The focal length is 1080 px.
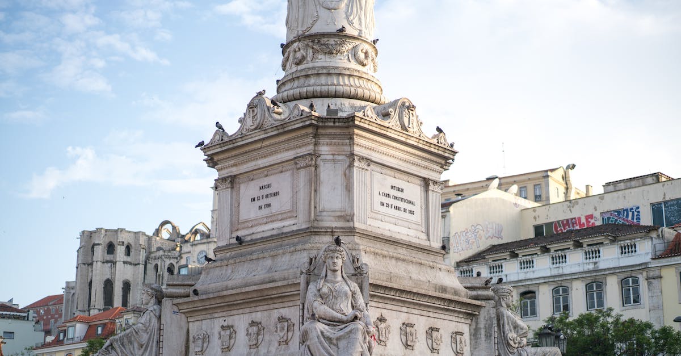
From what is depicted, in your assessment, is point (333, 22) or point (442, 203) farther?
point (442, 203)

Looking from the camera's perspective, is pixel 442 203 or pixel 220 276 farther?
pixel 442 203

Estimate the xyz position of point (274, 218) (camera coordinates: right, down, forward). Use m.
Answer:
(-1.34, 0.83, 21.91)

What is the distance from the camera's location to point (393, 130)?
22078mm

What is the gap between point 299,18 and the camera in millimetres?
24109

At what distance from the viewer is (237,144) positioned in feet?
74.2

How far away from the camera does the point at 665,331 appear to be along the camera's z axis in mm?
41250

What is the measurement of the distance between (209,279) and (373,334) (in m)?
4.68

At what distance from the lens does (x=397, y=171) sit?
73.7 feet

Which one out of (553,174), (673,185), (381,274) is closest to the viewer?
(381,274)

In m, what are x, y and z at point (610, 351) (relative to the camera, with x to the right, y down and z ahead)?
(10.26, 6.59, 40.97)

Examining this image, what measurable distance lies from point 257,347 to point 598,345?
79.1 feet

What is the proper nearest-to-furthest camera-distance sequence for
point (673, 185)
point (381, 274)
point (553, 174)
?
point (381, 274) → point (673, 185) → point (553, 174)

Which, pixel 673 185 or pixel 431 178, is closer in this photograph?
pixel 431 178

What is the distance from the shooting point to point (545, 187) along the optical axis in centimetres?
7744

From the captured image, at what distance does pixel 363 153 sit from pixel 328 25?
3542 millimetres

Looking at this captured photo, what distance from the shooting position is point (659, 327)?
46.2 metres

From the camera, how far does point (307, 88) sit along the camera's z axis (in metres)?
23.3

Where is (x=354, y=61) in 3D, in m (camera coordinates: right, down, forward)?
(0.31, -2.58, 23.81)

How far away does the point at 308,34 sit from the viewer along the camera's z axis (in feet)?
78.1

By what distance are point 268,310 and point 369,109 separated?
4642 mm

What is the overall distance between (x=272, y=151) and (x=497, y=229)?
4131cm

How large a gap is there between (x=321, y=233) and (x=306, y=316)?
8.23ft
